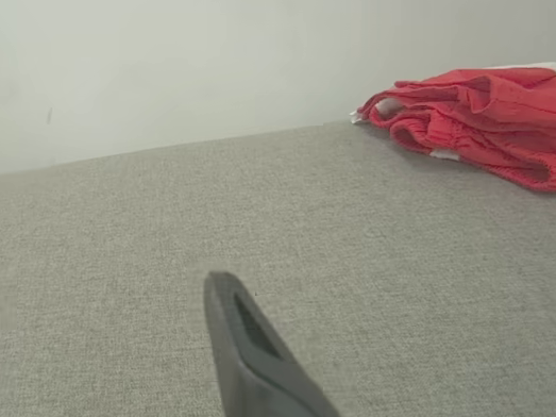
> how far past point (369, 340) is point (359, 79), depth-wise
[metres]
~0.389 metres
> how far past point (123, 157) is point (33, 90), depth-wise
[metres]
~0.111 metres
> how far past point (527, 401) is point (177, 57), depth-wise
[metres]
~0.350 metres
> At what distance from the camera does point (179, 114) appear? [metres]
~0.597 metres
